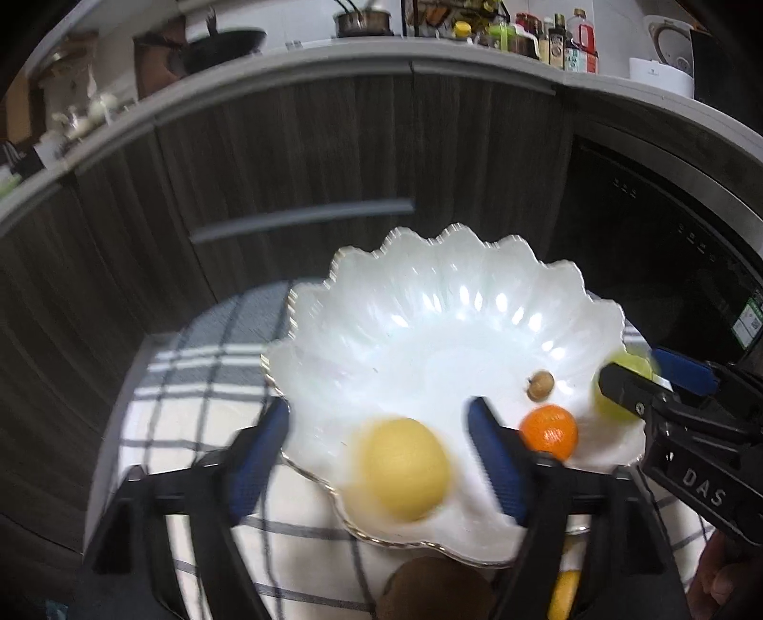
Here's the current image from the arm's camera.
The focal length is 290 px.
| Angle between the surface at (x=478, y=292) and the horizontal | 45° |
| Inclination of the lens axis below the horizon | 42° |
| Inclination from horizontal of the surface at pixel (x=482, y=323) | 23° |
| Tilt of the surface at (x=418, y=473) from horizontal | 18° |
